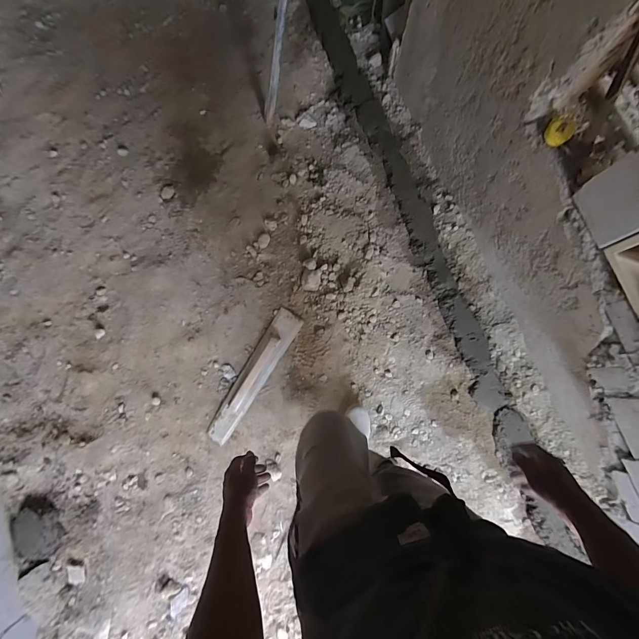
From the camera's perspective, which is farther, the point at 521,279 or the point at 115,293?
the point at 115,293

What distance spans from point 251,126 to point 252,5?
2.232 ft

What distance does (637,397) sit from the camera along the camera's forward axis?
92.6cm

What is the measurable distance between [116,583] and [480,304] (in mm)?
1793

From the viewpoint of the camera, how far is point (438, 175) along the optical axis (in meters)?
1.490

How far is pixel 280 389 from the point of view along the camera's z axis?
1.342 meters

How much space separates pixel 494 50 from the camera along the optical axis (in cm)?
99.2

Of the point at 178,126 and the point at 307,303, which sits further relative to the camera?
the point at 178,126

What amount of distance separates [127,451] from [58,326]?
60.6cm

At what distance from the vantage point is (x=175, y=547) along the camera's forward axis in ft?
4.047

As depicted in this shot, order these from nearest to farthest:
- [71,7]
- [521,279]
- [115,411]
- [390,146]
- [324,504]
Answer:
1. [324,504]
2. [521,279]
3. [115,411]
4. [390,146]
5. [71,7]

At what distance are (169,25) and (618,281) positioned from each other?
2.336 m

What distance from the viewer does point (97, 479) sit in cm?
129.0

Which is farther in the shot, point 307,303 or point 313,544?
point 307,303

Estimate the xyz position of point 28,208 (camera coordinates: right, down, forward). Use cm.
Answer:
(-131.6, -50.2, 148.3)

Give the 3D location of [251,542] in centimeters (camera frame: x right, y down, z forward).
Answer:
(-25.6, 84.2, 124.2)

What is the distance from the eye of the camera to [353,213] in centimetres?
144.3

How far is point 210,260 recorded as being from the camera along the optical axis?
4.750 feet

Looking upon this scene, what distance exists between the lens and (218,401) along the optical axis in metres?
1.338

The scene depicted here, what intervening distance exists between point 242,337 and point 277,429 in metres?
0.402

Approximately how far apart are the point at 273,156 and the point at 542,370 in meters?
1.473

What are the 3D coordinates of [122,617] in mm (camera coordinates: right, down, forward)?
(-716, 1087, 1196)

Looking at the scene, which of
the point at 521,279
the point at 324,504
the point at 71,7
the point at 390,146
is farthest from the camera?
the point at 71,7
